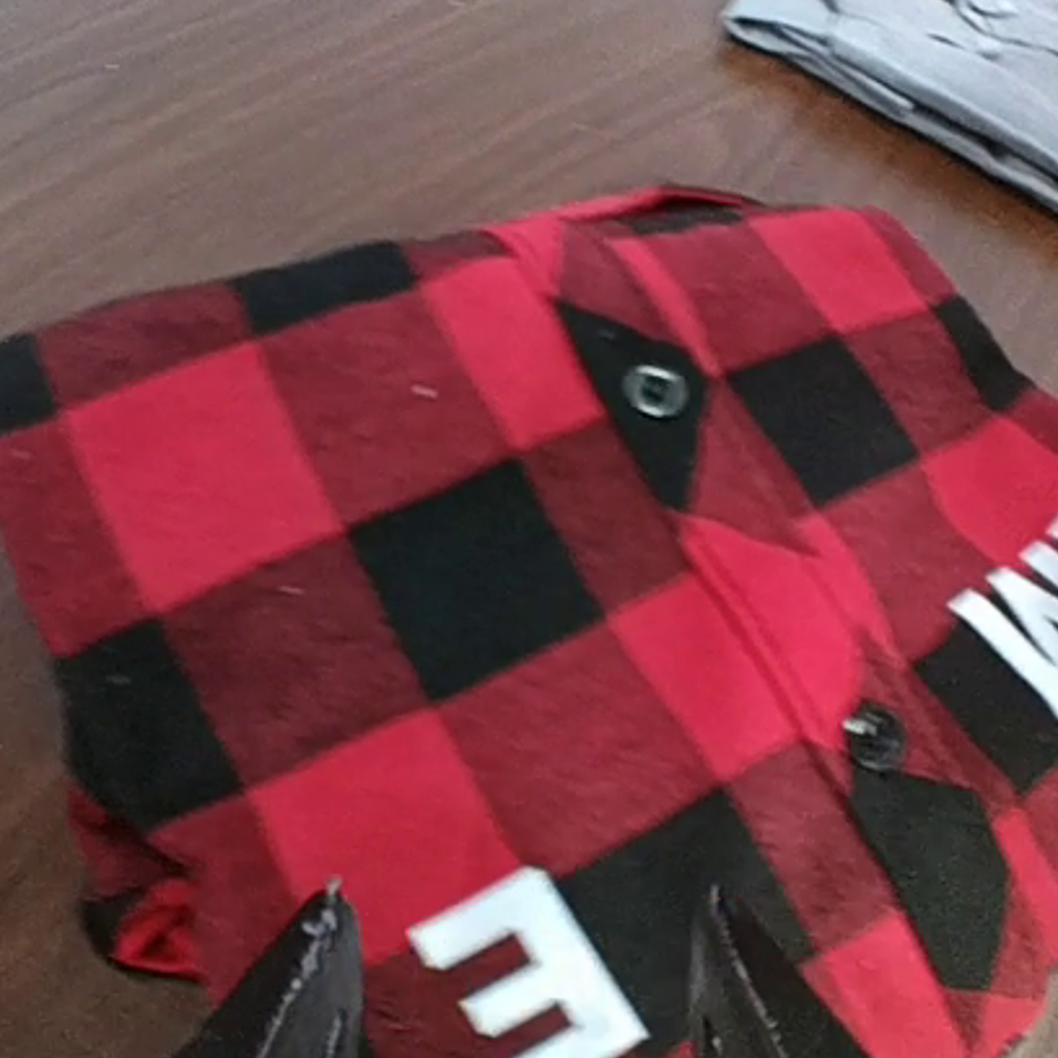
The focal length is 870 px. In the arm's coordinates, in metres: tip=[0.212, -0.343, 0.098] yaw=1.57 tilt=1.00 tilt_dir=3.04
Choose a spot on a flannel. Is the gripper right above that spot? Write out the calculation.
Flannel: at (535, 543)
Spot straight below the gripper: (482, 950)
Gap right in the picture ≈ 0.009 m
Gap up in the picture ≈ 0.076 m
Picture right, in the arm's axes = (cos(yaw), sin(yaw)) = (cos(1.57), sin(1.57)) = (0.001, 1.000)
Picture up, in the arm's axes = (-sin(yaw), cos(yaw)) = (-1.000, 0.001)
Move = gap right · picture right + gap up · picture up = 0.009 · (0.001, 1.000) + 0.076 · (-1.000, 0.001) = (-0.076, 0.009) m
Target = tip + move = (0.212, -0.343) + (-0.076, 0.009) = (0.136, -0.334) m
Length of the move = √((-0.076)² + 0.009²) = 0.077 m
Lined up (within 0.02 m)? 0.077 ≥ 0.02, so no
